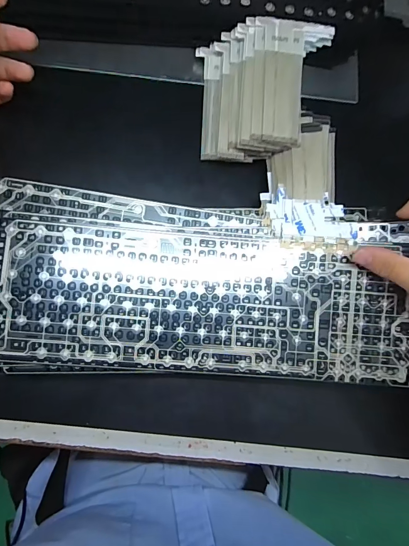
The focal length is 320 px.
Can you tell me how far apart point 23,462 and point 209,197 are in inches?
17.97

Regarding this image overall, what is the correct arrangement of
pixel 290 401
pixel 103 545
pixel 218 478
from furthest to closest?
1. pixel 218 478
2. pixel 290 401
3. pixel 103 545

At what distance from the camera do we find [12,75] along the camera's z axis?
289 millimetres

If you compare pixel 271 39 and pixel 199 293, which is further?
pixel 271 39

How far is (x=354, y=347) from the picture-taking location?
29.6cm

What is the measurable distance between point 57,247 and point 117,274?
56 mm

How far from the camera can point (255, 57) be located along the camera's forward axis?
32.7cm

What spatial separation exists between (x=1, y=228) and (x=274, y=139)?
0.848ft

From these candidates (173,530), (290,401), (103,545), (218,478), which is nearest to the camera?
(103,545)

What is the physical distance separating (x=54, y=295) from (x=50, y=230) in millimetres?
56

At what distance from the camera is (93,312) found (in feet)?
0.876

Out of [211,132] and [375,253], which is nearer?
[375,253]

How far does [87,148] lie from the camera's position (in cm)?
33.1

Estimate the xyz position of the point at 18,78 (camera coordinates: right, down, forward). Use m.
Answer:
(-0.165, -0.171, 0.290)

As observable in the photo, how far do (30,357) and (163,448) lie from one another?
0.143 metres

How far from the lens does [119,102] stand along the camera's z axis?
1.120 feet

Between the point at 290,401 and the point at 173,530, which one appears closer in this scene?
the point at 173,530

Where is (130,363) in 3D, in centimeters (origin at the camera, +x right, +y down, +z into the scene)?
(-6.3, 7.8, 26.6)

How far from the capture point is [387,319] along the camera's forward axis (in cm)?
29.9

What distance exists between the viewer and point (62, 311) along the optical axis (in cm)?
26.3

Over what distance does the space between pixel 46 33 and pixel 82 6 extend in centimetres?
4.2

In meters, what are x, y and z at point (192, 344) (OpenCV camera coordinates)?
(-0.011, 0.063, 0.278)

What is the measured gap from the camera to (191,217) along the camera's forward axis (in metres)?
0.298
